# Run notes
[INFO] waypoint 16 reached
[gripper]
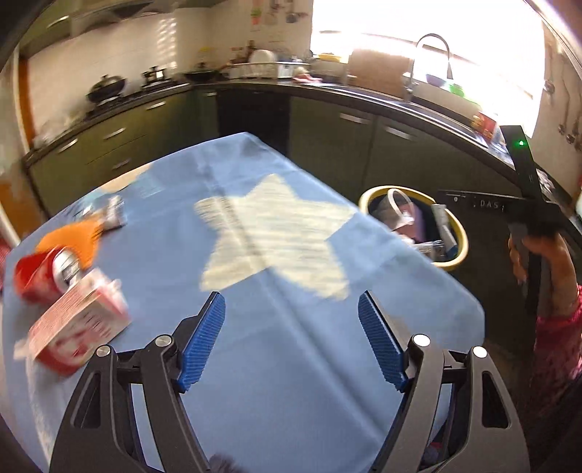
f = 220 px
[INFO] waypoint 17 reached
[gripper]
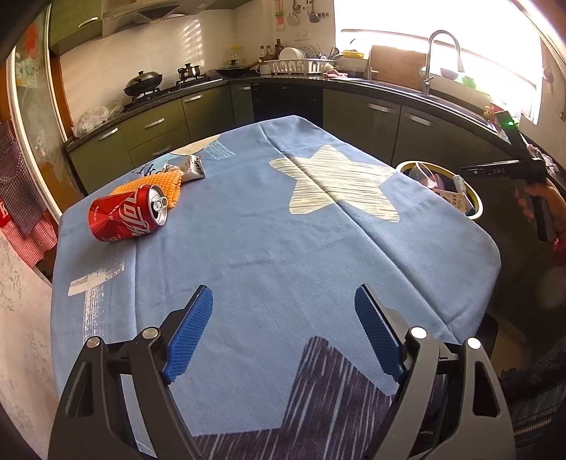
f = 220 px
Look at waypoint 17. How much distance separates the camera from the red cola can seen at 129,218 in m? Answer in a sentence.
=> The distance from the camera to the red cola can seen at 129,218 is 0.216 m.
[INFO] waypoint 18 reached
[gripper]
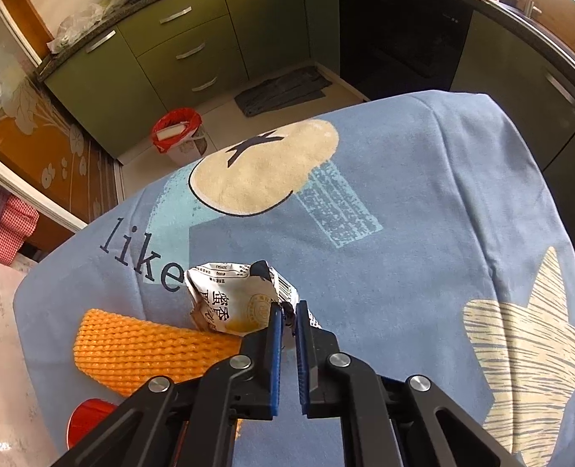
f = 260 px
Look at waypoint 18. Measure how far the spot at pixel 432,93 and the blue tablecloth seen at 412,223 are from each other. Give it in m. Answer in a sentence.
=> As the crow flies, the spot at pixel 432,93 to the blue tablecloth seen at 412,223 is 0.151 m.
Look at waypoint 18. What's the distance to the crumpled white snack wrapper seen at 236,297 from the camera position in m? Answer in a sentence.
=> Measured from the camera, the crumpled white snack wrapper seen at 236,297 is 0.132 m away.
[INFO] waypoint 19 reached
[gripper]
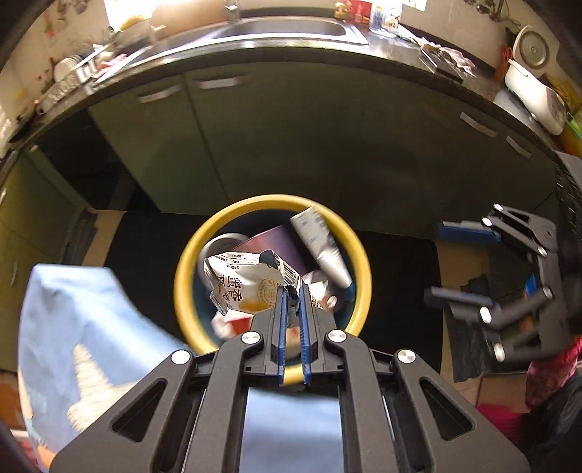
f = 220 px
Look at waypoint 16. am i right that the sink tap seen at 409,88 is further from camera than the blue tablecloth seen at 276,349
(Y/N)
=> Y.
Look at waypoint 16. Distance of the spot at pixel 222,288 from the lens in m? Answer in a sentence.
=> Looking through the camera, the spot at pixel 222,288 is about 0.204 m away.
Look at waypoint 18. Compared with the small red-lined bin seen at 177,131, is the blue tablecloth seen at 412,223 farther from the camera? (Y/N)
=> N.
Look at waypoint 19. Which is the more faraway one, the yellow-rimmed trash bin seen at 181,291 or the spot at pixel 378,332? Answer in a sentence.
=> Depth comparison of the yellow-rimmed trash bin seen at 181,291 and the spot at pixel 378,332: the farther is the spot at pixel 378,332.
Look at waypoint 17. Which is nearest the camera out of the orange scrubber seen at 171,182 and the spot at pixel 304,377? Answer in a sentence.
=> Of the spot at pixel 304,377 and the orange scrubber seen at 171,182, the one nearer the lens is the spot at pixel 304,377.
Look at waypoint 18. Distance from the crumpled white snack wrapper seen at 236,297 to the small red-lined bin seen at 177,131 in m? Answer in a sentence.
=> The small red-lined bin seen at 177,131 and the crumpled white snack wrapper seen at 236,297 sit about 1.089 m from each other.
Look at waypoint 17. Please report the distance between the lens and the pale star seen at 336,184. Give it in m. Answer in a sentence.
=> The range from the camera to the pale star seen at 336,184 is 0.305 m.
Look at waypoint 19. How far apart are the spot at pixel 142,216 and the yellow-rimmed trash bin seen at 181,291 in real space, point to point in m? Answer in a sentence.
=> The distance of the spot at pixel 142,216 from the yellow-rimmed trash bin seen at 181,291 is about 1.053 m.
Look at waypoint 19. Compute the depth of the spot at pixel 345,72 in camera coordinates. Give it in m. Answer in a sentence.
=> Measured from the camera, the spot at pixel 345,72 is 0.341 m away.
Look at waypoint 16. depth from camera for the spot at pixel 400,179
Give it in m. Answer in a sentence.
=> The spot at pixel 400,179 is at a depth of 0.717 m.
